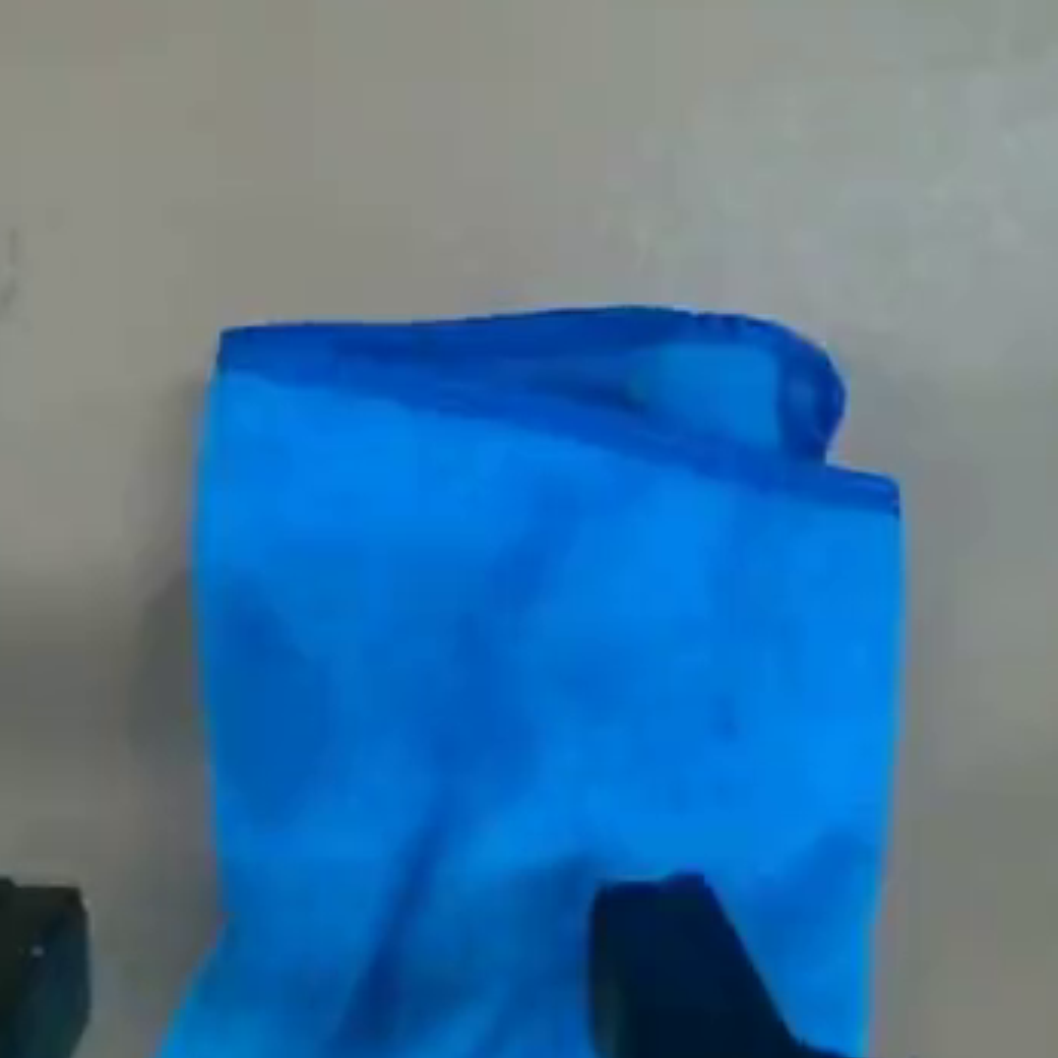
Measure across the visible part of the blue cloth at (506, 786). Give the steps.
Real size ≈ 9.8 cm
Edge pixels: (212, 759), (886, 822)
Size in pixels = √((886 − 212)² + (822 − 759)²) = 677 px
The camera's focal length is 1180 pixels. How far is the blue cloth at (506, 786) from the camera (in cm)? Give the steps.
Depth = focal length × real size ÷ size in pixels = 1180 × 9.8 ÷ 677 = 17.1 cm
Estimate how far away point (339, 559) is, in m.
0.164
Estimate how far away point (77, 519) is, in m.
0.206
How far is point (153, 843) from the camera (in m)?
0.210
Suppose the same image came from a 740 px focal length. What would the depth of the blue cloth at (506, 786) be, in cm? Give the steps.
Depth = focal length × real size ÷ size in pixels = 740 × 9.8 ÷ 677 = 10.7 cm
